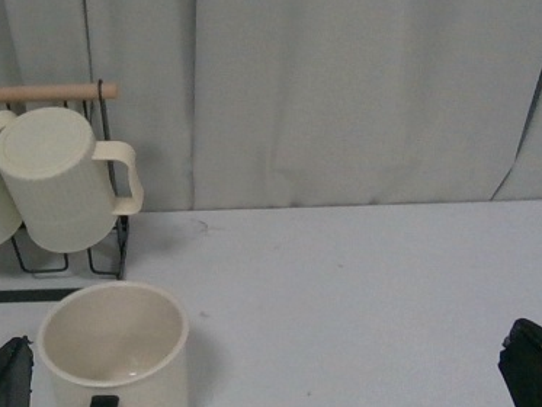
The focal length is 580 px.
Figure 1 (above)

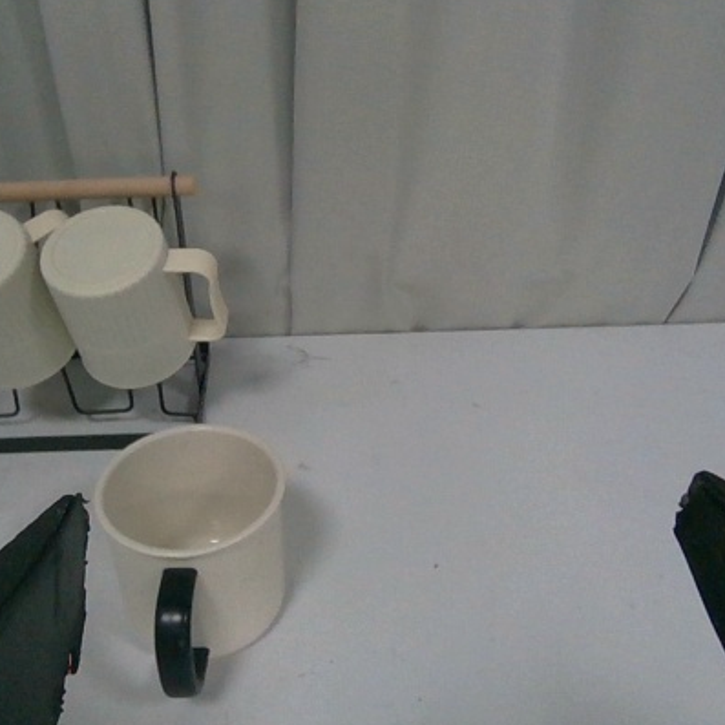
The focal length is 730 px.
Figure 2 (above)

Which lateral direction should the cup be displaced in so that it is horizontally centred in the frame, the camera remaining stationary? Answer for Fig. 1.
right
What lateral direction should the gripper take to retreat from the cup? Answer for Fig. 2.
right
